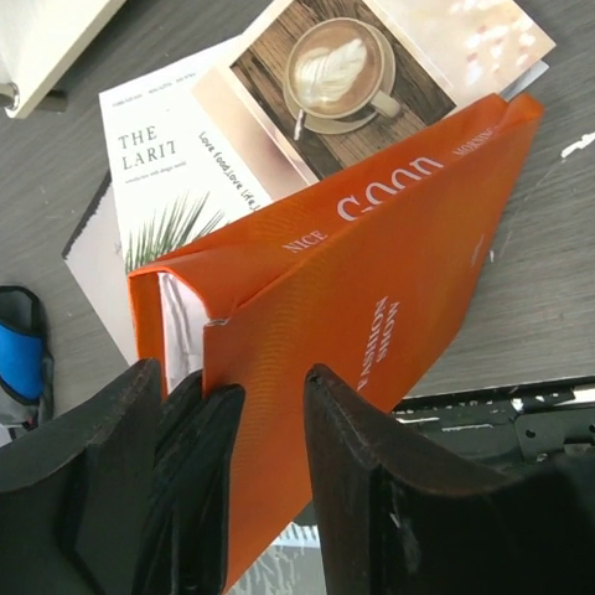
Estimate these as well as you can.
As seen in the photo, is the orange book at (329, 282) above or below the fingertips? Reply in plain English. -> The orange book at (329, 282) appears above the fingertips in the photo.
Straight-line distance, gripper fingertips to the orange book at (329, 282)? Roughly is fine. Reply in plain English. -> The gap from the gripper tips to the orange book at (329, 282) is around 6 centimetres.
